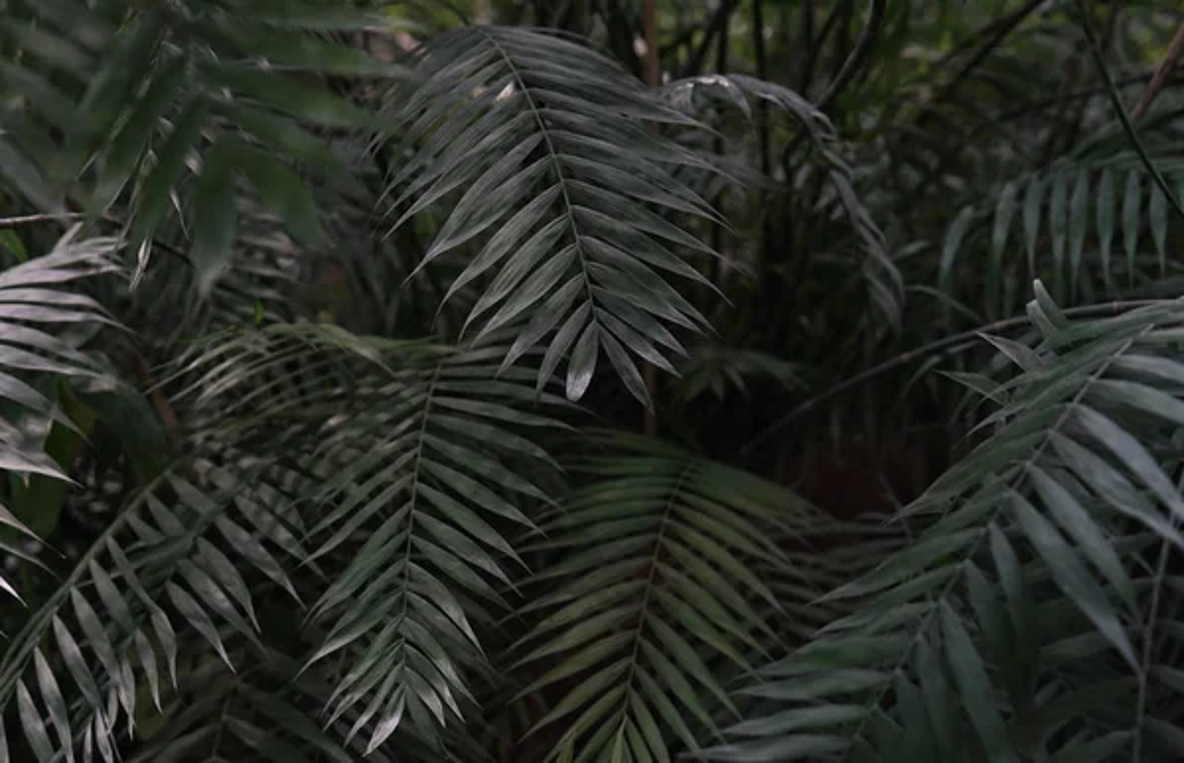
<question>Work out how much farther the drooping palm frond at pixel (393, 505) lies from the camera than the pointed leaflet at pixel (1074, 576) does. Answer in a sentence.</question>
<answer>Measured from the camera, the drooping palm frond at pixel (393, 505) sits behind the pointed leaflet at pixel (1074, 576) by 68 cm.</answer>
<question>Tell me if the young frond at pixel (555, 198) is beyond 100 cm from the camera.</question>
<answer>Yes</answer>
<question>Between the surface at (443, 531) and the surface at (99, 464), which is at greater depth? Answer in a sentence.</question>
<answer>Comparing the surface at (99, 464) and the surface at (443, 531), the more distant object is the surface at (99, 464).</answer>
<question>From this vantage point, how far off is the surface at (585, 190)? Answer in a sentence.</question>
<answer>The distance from the camera to the surface at (585, 190) is 175 cm.</answer>
